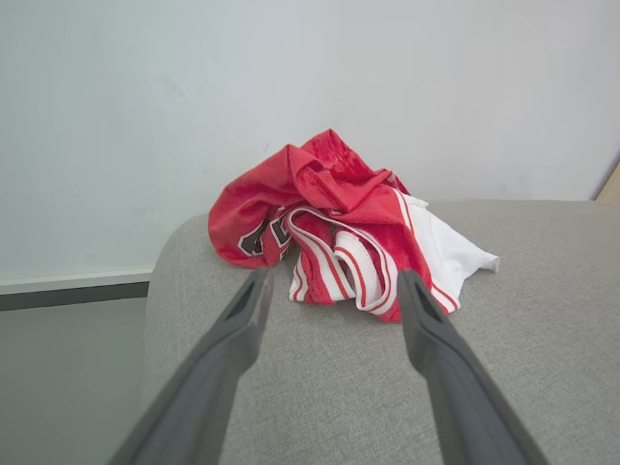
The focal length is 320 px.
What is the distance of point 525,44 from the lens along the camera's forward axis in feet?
2.141

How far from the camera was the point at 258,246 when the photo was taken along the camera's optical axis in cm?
27.9

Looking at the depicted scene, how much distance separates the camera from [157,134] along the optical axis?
56.1 centimetres

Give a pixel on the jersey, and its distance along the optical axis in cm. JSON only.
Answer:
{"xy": [340, 227], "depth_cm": 23.9}

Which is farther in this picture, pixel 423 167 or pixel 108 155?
pixel 423 167

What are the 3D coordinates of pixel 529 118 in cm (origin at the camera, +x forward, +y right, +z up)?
(75.9, 54.9, 28.8)

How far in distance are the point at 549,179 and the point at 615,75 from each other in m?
0.300

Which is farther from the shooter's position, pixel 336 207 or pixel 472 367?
pixel 336 207

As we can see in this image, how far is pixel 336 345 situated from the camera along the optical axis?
216 millimetres

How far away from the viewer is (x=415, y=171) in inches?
29.39

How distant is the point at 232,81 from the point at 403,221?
17.42 inches

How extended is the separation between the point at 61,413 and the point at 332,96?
68.7cm

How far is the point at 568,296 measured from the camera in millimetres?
276

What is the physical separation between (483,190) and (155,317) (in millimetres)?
850

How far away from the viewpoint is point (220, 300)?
0.860 feet

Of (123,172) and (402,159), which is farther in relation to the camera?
(402,159)

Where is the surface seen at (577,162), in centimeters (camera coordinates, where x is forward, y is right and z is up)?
(90.1, 82.0, 22.0)

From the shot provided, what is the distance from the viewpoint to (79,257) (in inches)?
24.53
